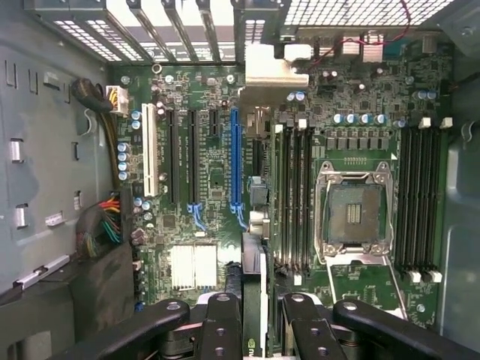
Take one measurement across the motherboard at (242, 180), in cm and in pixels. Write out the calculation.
Real size ≈ 31.3 cm
Opposite edges: (122, 177), (443, 185)
Apparent size = √((443 − 122)² + (185 − 177)²) = 321 px
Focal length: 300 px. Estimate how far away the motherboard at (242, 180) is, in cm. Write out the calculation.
Distance from the camera = focal length × real size ÷ apparent size = 300 × 31.3 ÷ 321 = 29.3 cm
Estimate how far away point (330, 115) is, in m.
0.282
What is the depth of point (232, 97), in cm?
28.1
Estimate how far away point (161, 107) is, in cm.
27.2
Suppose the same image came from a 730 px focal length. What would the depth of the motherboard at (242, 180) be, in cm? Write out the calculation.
Distance from the camera = focal length × real size ÷ apparent size = 730 × 31.3 ÷ 321 = 71.2 cm
